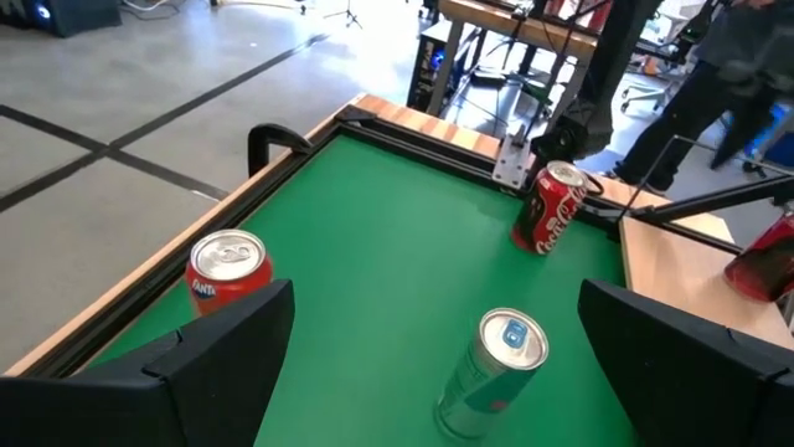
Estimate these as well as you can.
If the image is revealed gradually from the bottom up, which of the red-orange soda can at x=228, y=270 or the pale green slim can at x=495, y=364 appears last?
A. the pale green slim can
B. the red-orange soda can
B. the red-orange soda can

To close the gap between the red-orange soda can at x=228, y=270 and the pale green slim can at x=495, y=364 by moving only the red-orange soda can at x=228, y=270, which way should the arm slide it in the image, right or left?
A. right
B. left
A. right

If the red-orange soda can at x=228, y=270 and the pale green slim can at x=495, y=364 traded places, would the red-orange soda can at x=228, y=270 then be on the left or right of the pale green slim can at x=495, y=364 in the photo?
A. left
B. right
B. right

